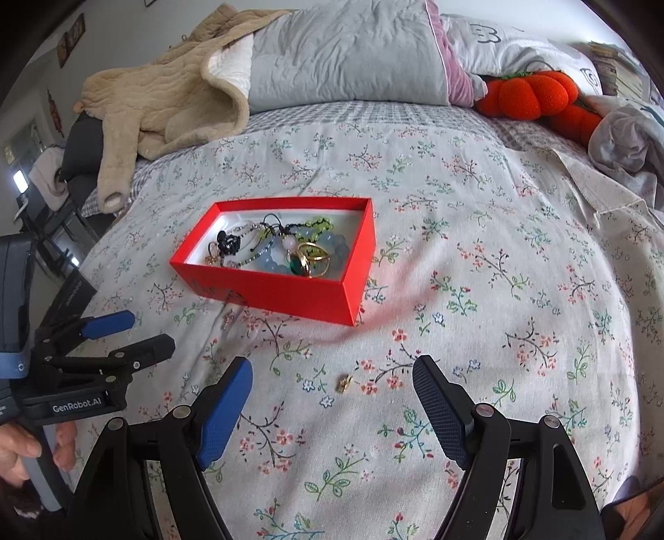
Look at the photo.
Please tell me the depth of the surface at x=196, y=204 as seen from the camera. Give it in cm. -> 38.4 centimeters
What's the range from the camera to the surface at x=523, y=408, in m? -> 0.133 meters
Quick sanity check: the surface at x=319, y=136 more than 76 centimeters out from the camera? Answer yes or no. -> no
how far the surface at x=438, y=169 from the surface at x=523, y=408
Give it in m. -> 0.336 meters
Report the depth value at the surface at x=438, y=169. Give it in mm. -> 332 millimeters
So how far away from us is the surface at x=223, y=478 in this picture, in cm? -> 13.4 centimeters
